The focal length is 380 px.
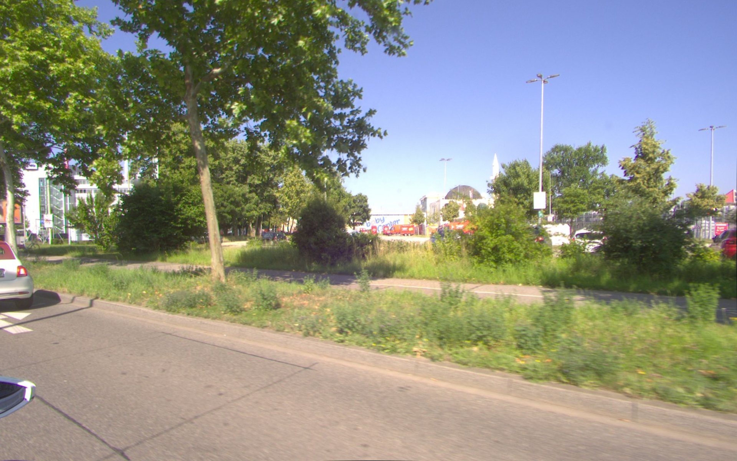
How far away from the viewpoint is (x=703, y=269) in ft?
33.1

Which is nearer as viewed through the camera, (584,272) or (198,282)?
(198,282)

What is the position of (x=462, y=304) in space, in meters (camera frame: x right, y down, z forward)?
(1.65, 1.12, 6.63)

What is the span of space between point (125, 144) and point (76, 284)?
374cm

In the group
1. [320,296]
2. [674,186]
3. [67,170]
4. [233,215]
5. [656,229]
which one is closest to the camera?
[320,296]

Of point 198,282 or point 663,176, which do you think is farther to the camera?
point 663,176

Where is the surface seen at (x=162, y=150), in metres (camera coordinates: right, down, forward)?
(-6.23, -2.54, 11.38)

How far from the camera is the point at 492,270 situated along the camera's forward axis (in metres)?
12.4

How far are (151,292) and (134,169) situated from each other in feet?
222

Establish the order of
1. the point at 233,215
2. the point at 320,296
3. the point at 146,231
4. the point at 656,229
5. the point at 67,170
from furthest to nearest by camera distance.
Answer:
the point at 233,215, the point at 146,231, the point at 67,170, the point at 656,229, the point at 320,296

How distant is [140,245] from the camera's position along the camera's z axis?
2373 cm

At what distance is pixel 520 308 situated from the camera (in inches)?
263

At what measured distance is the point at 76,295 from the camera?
9046mm

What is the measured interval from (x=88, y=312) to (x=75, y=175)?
58.2 feet

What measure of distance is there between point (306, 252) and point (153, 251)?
12.5 meters

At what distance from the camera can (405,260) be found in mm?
14027

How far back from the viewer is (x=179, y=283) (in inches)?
399

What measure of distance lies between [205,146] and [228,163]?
62.6 m

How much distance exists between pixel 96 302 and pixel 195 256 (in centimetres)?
1286

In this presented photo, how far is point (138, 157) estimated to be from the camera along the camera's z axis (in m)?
10.8

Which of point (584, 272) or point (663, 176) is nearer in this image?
point (584, 272)

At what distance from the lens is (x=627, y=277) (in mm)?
10683

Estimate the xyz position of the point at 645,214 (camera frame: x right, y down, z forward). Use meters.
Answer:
(7.94, -0.62, 10.84)
